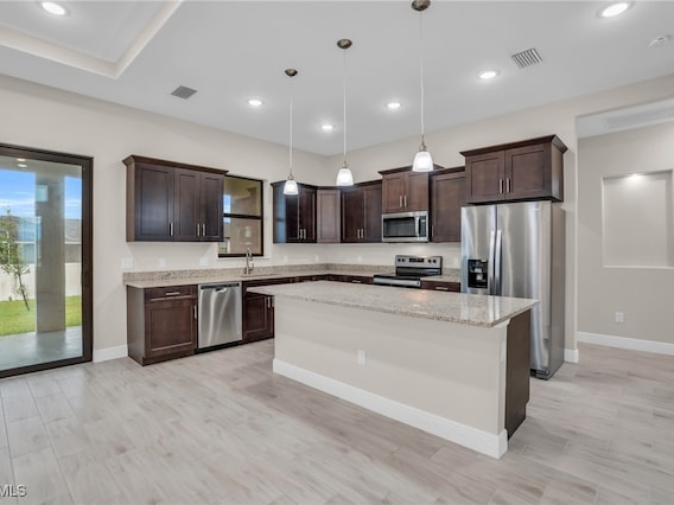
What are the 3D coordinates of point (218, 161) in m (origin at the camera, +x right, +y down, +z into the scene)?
(-1.77, -1.36, 5.31)

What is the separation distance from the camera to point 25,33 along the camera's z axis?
10.1 ft

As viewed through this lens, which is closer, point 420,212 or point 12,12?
point 12,12

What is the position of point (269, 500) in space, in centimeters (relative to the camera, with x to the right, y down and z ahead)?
(-36, 133, 191)

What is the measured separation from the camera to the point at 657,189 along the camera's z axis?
4852 mm

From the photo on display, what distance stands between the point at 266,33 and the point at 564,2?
7.19ft

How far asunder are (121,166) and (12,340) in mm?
2255

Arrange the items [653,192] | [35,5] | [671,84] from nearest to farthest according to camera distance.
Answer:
1. [35,5]
2. [671,84]
3. [653,192]

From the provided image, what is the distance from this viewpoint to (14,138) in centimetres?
361

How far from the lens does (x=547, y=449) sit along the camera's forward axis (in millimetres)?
2461

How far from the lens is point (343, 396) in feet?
10.4

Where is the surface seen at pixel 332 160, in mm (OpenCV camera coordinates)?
(-89, -1785, 6982)

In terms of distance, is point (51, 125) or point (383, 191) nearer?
point (51, 125)

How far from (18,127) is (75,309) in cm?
204

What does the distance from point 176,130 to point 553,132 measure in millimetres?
4782

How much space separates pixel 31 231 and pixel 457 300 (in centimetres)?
441

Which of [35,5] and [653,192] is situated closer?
[35,5]

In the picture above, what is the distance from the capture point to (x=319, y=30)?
9.36 feet

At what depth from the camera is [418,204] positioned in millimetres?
5239

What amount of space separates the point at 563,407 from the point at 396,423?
150cm

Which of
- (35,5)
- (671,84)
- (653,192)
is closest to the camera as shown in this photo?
(35,5)

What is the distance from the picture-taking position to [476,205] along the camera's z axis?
14.8ft

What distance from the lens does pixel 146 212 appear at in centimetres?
426
